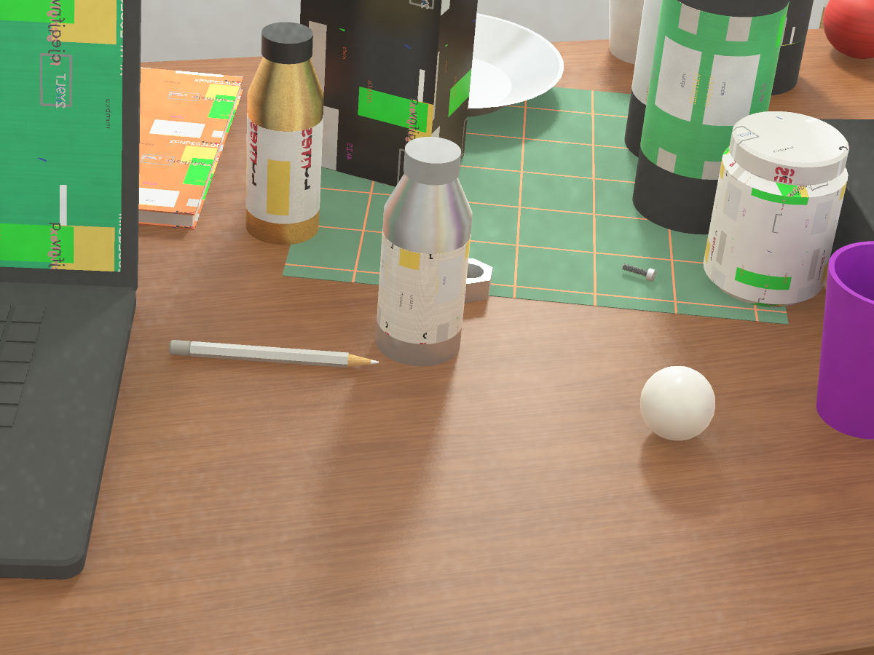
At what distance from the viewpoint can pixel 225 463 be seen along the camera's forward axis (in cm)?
91.0

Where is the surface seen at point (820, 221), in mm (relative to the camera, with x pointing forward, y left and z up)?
(1037, -223, 62)

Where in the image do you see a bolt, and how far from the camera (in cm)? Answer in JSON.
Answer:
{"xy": [640, 271], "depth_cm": 108.6}

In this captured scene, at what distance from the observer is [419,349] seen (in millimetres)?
988

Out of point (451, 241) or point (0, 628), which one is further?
point (451, 241)

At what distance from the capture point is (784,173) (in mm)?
1018

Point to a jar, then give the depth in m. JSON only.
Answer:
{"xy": [776, 208], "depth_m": 1.028}

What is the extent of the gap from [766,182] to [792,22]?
0.994 ft

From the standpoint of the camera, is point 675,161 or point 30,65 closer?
point 30,65

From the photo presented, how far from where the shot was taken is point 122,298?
1.008m

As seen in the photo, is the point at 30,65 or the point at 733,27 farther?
the point at 733,27

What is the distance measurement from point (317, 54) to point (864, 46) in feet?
1.513

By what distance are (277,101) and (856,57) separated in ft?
1.771

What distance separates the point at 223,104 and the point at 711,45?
0.346m

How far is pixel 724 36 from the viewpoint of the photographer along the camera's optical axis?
106.2cm

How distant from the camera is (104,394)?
3.054 feet

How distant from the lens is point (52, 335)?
97.3 centimetres

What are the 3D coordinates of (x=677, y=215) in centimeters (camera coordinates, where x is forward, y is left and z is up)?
(113.3, -15.3, 7.2)

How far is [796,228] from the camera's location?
1.034 m
